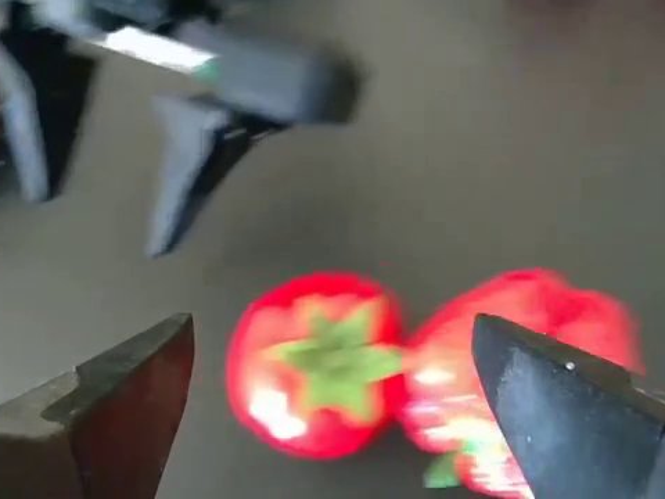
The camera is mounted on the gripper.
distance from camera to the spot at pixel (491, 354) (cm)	10
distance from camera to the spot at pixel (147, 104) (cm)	33
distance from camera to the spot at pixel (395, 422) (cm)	19
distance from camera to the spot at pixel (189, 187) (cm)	17
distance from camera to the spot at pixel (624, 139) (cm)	24
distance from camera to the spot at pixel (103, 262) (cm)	26
